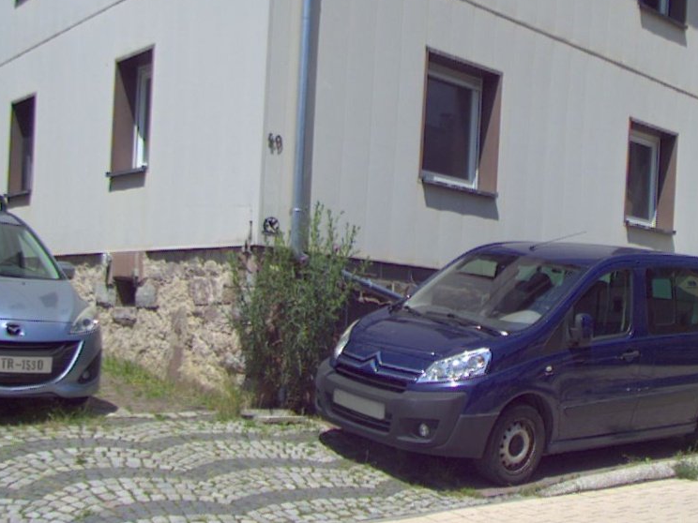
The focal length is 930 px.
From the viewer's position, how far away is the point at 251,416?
8115mm

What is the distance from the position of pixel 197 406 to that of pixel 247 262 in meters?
1.36

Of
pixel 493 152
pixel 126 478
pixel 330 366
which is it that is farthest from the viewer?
pixel 493 152

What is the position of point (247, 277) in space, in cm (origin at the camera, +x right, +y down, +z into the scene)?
(-93, 15, 867)

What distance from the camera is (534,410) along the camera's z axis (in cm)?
717

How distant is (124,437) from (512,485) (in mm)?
2979

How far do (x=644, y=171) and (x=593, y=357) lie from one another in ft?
21.8

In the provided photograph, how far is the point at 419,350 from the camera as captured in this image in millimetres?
7123

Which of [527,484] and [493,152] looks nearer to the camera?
[527,484]

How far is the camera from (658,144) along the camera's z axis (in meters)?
13.2

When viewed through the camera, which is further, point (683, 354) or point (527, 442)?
point (683, 354)

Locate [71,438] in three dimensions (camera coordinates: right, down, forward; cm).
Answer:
(-199, 123, 673)

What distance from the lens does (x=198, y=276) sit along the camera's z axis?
9.42m

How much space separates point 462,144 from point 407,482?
5.31m

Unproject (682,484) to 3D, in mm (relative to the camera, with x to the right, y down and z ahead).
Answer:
(2838, 1815, 7670)

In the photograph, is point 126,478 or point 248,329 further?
point 248,329

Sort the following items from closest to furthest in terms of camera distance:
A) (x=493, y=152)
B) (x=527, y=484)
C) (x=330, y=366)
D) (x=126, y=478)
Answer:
(x=126, y=478) < (x=527, y=484) < (x=330, y=366) < (x=493, y=152)

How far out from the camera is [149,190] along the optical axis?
10262 millimetres

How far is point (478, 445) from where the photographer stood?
690 cm

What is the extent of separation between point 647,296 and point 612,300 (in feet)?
1.28

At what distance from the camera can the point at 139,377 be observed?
9711 mm

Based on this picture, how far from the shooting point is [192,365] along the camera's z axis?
8271 millimetres

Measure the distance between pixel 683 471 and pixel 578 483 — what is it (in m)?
1.46
